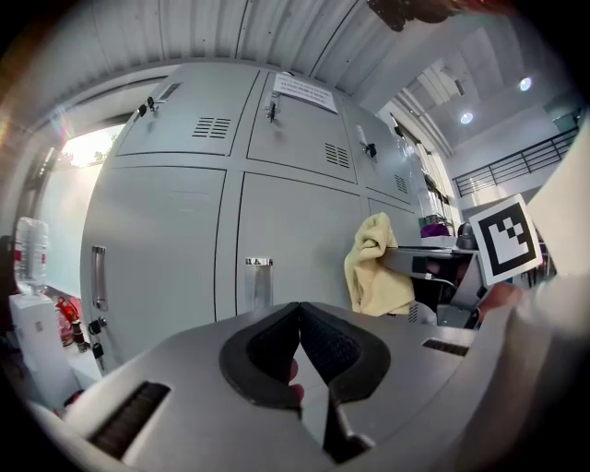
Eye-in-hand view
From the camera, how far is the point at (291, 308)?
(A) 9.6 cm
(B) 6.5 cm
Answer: (A)
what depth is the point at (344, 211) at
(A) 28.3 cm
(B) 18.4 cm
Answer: (A)
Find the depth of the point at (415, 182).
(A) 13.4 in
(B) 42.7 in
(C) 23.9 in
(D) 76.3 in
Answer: (C)
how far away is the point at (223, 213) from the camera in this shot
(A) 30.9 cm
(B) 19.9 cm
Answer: (B)
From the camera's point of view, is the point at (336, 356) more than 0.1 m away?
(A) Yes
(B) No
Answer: (B)
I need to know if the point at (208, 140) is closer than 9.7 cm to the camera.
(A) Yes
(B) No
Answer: (B)
